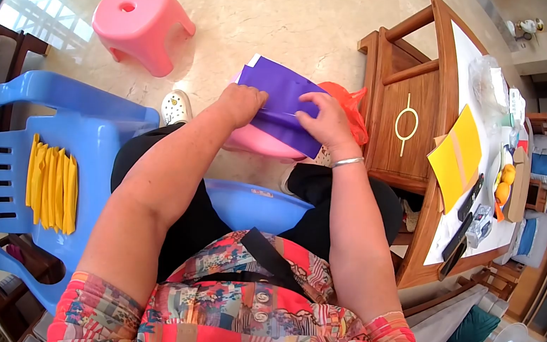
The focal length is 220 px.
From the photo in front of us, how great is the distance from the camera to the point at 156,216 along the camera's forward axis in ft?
0.81

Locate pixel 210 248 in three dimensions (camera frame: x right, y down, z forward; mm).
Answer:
(-103, 129, 335)

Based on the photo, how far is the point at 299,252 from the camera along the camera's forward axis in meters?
0.36

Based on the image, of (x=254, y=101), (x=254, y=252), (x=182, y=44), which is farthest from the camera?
(x=182, y=44)

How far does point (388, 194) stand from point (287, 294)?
0.34m

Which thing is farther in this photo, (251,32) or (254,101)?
(251,32)

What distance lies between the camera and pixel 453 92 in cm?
38.3

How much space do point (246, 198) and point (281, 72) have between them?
33.6 centimetres

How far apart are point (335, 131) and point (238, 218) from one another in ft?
0.92

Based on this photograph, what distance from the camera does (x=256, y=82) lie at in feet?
1.72

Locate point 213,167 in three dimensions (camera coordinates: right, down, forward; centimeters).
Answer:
(-23.4, -1.5, 83.3)

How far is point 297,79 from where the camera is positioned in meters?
0.54

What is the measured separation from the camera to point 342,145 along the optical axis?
395 mm

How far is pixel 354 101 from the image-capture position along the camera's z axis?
2.478 ft

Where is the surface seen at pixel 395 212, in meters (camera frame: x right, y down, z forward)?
(0.295, 0.104, 0.459)

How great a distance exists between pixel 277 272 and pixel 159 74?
2.799ft

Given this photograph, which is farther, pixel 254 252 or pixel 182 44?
pixel 182 44

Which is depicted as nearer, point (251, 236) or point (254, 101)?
point (251, 236)

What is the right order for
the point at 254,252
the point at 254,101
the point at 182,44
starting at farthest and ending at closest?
the point at 182,44
the point at 254,101
the point at 254,252

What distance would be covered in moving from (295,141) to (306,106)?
3.77 inches

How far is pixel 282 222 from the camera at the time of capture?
50.9 centimetres

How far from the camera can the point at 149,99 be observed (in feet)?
2.59

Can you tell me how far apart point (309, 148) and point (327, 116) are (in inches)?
6.48
